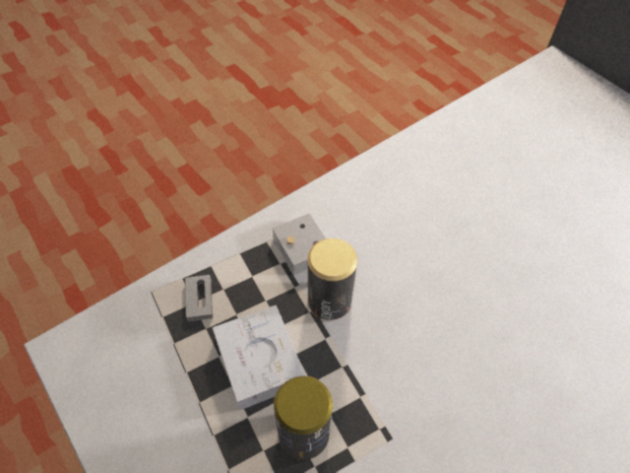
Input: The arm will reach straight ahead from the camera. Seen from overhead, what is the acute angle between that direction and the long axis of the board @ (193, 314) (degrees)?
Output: 10 degrees.
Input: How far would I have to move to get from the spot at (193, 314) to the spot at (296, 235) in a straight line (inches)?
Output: 8 in.
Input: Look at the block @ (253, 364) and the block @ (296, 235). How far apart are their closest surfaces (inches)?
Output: 3 in.
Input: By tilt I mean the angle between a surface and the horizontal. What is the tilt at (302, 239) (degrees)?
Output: 0 degrees.
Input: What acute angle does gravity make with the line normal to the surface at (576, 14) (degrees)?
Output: 90 degrees.
